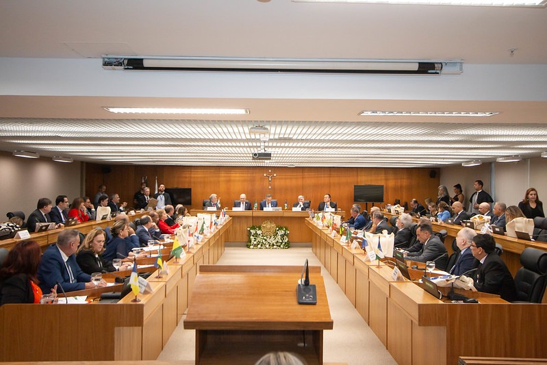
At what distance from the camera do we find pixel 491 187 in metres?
13.8

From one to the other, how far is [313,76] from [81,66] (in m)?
2.23

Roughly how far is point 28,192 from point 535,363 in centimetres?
1404

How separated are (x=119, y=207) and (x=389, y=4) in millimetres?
13348

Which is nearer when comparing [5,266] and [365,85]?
[5,266]

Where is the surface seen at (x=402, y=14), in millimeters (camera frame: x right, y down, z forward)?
(881, -1147, 2703)

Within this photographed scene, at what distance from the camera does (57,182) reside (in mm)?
14227

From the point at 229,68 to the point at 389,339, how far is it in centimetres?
314

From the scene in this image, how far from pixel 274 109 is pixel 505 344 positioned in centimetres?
305

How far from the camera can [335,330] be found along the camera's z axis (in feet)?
15.8

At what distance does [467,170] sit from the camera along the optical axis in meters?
14.9

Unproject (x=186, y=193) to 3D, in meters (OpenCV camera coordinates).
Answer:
(-3.47, 0.44, 15.86)

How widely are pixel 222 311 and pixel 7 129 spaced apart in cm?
706

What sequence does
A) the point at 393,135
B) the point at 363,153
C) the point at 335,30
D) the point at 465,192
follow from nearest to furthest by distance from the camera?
1. the point at 335,30
2. the point at 393,135
3. the point at 363,153
4. the point at 465,192

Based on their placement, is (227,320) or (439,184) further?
(439,184)

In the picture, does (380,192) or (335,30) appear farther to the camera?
(380,192)

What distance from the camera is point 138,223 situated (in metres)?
7.27

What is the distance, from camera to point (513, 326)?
9.36ft

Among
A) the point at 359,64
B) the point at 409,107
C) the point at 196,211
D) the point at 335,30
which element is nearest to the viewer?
the point at 335,30

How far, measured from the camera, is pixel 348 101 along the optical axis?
400 centimetres

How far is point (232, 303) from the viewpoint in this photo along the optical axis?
2000 mm

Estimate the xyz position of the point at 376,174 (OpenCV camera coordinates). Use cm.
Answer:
(423, -34, 1636)

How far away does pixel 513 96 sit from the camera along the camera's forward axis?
3.91 metres
